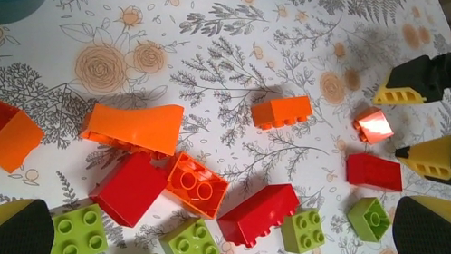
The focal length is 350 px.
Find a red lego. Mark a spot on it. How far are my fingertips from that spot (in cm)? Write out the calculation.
Where the fingertips would meet: pixel (221, 214), depth ≈ 9.4 cm
Red lego: pixel (249, 220), depth ≈ 27.1 cm
Ahead = object depth - fingertip depth = 27.1 - 9.4 = 17.7 cm
Right of the fingertips ≈ 2.5 cm
Down from the fingertips ≈ 7.0 cm
Distance = √(ahead² + right² + down²) = √(17.7² + 2.5² + 7.0²) = 19.2 cm
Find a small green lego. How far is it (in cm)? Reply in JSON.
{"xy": [190, 248], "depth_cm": 25.1}
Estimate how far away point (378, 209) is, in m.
0.362
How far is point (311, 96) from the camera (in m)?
0.387
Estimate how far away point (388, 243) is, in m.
0.385
